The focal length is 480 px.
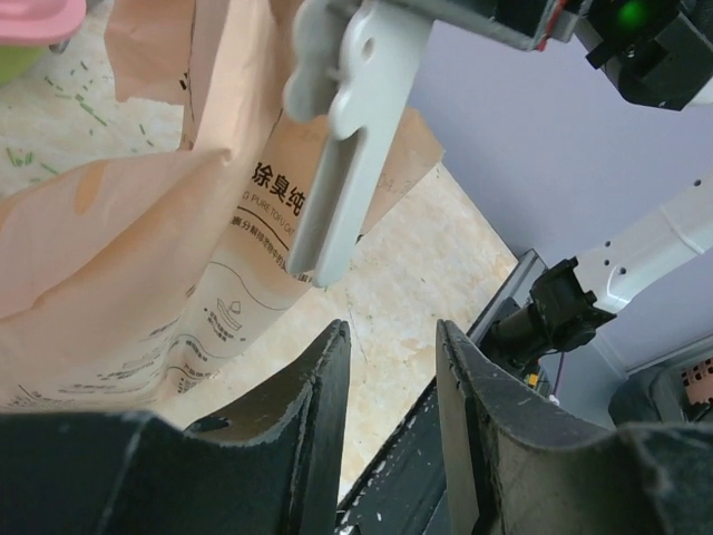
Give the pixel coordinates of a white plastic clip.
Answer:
[352,135]

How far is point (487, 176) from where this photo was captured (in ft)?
2.868

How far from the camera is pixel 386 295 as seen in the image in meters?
0.532

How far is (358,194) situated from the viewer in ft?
0.494

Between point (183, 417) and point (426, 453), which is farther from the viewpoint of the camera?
point (426, 453)

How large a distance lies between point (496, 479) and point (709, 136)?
2.740ft

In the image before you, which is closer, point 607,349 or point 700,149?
point 700,149

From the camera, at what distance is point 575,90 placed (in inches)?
29.60

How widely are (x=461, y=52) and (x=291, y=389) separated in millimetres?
854

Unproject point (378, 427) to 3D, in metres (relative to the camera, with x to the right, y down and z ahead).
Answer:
(0.020, 0.141, 0.425)

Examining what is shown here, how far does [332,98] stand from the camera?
13.2 centimetres

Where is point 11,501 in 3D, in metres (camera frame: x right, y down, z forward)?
(-0.022, 0.015, 0.032)

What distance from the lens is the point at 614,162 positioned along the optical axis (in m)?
0.758

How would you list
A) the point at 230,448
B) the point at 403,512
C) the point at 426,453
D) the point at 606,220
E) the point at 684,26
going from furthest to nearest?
the point at 606,220 → the point at 426,453 → the point at 403,512 → the point at 684,26 → the point at 230,448

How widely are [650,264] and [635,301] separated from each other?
0.400 meters

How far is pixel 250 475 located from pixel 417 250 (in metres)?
0.582

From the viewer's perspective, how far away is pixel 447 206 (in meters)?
0.748

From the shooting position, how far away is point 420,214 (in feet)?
2.238
